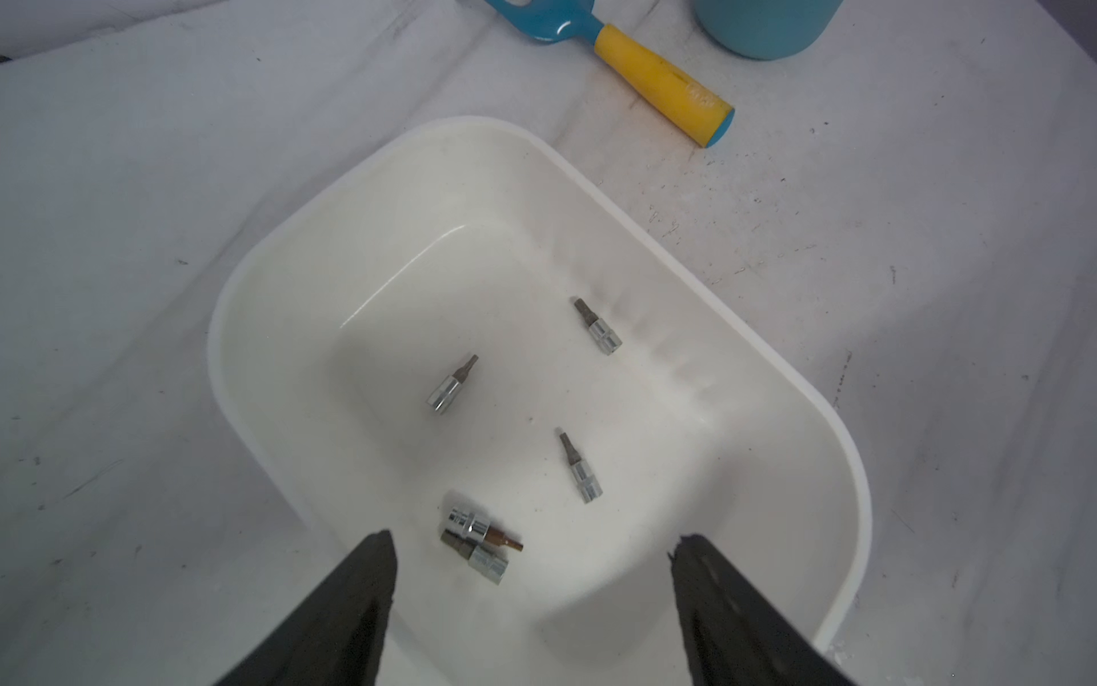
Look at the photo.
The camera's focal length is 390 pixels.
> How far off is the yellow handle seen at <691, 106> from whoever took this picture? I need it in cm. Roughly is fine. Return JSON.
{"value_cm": 24}
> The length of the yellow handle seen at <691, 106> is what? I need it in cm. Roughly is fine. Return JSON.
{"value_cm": 10}
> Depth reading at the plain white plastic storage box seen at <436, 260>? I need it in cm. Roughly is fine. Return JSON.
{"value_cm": 22}
